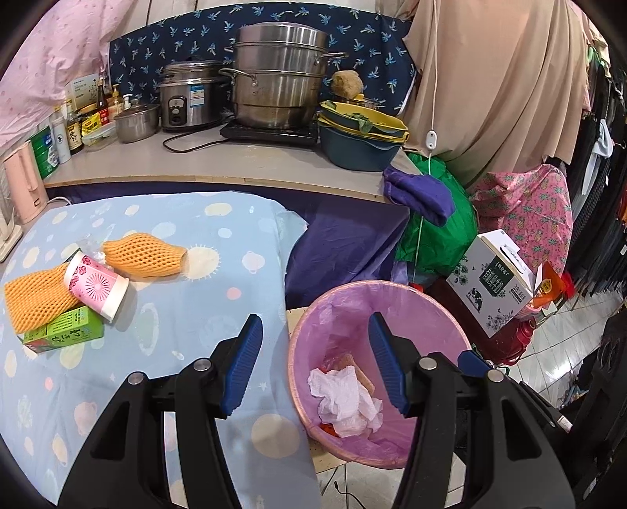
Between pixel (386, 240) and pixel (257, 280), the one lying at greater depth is pixel (386, 240).
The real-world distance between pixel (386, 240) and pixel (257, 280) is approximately 485 millimetres.
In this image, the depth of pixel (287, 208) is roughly 574 millimetres.
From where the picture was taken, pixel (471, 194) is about 872 millimetres away.
